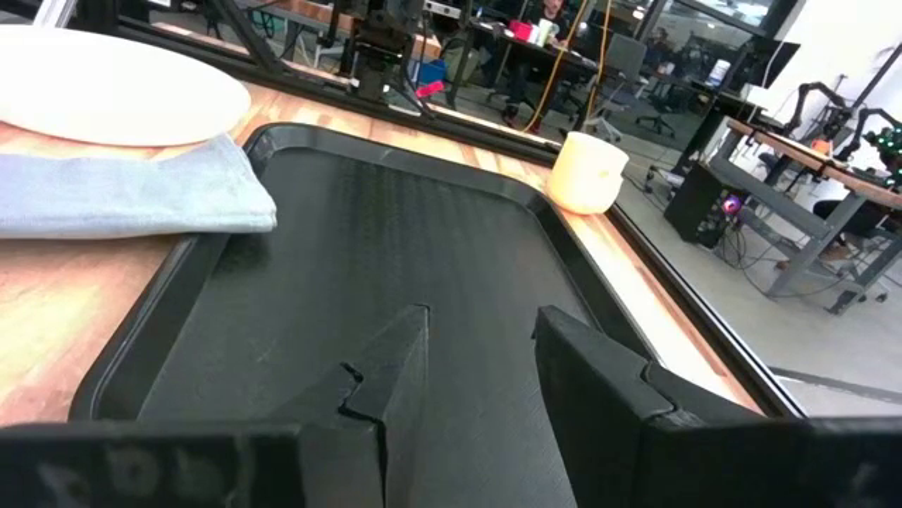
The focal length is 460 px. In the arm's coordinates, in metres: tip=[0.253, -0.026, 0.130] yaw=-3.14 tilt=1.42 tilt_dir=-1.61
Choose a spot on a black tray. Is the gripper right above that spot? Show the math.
Black tray: pixel (409, 230)
Spot straight below the gripper: below the image
Error right in the image ≈ -0.015 m
Error up in the image ≈ 0.311 m
Image right, in the arm's axes = (cos(yaw), sin(yaw)) = (cos(-3.14), sin(-3.14)) = (-1.000, -0.002)
Image up, in the arm's axes = (-sin(yaw), cos(yaw)) = (0.002, -1.000)
Move = error right × image right + error up × image up = -0.015 × (-1.000, -0.002) + 0.311 × (0.002, -1.000) = (0.016, -0.311) m
Goal = tip + move = (0.253, -0.026) + (0.016, -0.311) = (0.269, -0.337) m
Distance to move = √(0.016² + (-0.311)²) = 0.311 m
Lined up (within 0.02 m)? 0.311 ≥ 0.02, so no
